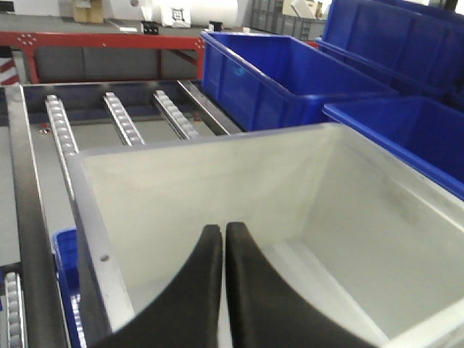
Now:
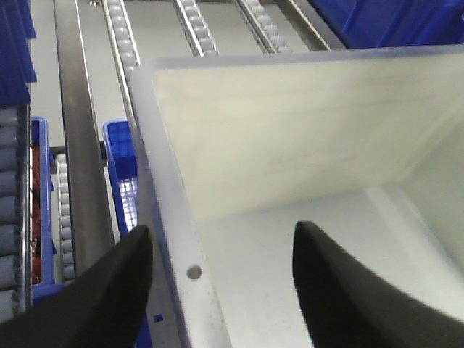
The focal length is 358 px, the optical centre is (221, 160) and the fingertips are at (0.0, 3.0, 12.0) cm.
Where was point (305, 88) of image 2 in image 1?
[193, 162]
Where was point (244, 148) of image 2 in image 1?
[158, 212]
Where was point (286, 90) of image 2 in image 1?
[180, 164]
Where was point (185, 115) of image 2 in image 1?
[109, 188]
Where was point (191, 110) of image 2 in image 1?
[113, 184]
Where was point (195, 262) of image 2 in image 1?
[105, 253]
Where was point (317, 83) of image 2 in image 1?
[200, 158]
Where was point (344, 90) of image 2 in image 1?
[220, 162]
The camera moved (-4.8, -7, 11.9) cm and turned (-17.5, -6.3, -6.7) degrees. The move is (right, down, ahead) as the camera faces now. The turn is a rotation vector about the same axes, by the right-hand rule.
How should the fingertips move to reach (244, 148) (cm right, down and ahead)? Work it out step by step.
Match in image 1: (158, 212)
Lens distortion: small
With the camera's turn undone = (158, 212) rotated by (17.5, 6.3, 6.7) degrees = (199, 97)
Parallax in y = 97 - 148 = -51 px
Pixels from centre = 97 - 160 = -63 px
Depth = (focal length * move down - pixels from centre * move ahead) / parallax = (358 * (-7) - (-63) * 11.9) / (-51) = (-2506 - (-749.7)) / (-51) = -1756.3 / (-51) = 34.4 cm
Right of the camera = (x - centre x) * depth / focal length = (244 - 221) * 34.4 / 358 = 2.2 cm
Down from the camera = (y - centre y) * depth / focal length = (148 - 160) * 34.4 / 358 = -1.2 cm
Offset = (right, down, depth) - fingertips = (2.2, -1.2, 34.4) - (0.0, 3.0, 12.0) = (2.2, -4.2, 22.4) cm
If I closed now, would that point be between the fingertips? no
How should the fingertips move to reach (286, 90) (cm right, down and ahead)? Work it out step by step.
Match in image 1: (180, 164)
Lens distortion: small
With the camera's turn undone = (180, 164) rotated by (17.5, 6.3, 6.7) degrees = (225, 49)
Parallax in x = 225 - 286 = -61 px
Pixels from centre = 225 - 221 = 4 px
Depth = (focal length * move right - pixels from centre * move ahead) / parallax = (358 * (-4.8) - 4 * 11.9) / (-61) = (-1718.4 - 47.6) / (-61) = -1766 / (-61) = 29.0 cm
Right of the camera = (x - centre x) * depth / focal length = (286 - 221) * 29.0 / 358 = 5.3 cm
Down from the camera = (y - centre y) * depth / focal length = (90 - 160) * 29.0 / 358 = -5.7 cm
Offset = (right, down, depth) - fingertips = (5.3, -5.7, 29.0) - (0.0, 3.0, 12.0) = (5.3, -8.7, 17.0) cm
If I closed now, would that point be between the fingertips? no
